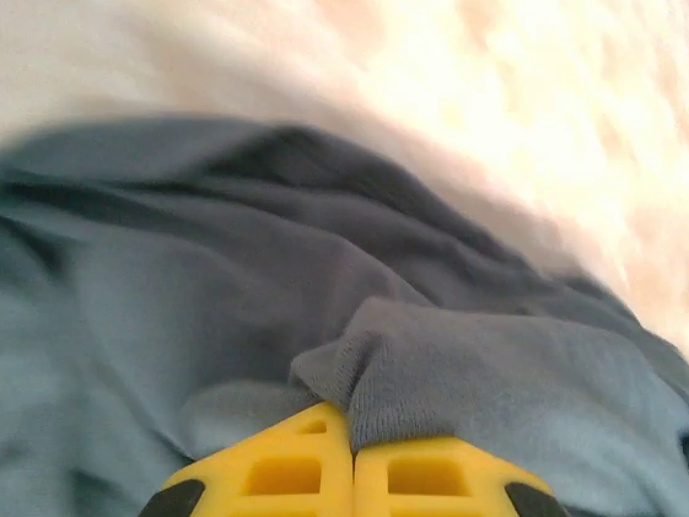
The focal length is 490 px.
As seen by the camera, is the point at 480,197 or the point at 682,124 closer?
the point at 480,197

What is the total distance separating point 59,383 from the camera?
19.1cm

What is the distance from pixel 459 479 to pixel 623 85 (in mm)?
362

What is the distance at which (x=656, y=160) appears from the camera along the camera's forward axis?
349 millimetres

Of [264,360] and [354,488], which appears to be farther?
[264,360]

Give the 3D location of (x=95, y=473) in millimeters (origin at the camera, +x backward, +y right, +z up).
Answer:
(-195, -101, -87)

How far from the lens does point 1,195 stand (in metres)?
0.19

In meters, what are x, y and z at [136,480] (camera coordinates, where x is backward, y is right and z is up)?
(-0.196, -0.084, -0.090)

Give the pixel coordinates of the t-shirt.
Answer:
(482,373)

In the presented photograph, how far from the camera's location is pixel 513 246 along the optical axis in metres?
0.29

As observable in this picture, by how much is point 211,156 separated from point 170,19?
6.6 centimetres

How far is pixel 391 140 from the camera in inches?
10.30

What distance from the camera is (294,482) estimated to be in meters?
0.07

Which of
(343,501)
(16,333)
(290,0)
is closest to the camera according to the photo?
(343,501)

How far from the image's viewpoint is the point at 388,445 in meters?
0.07

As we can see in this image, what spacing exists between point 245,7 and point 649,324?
33.0 cm

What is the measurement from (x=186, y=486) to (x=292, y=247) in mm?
170

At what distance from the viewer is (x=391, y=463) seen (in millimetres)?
71
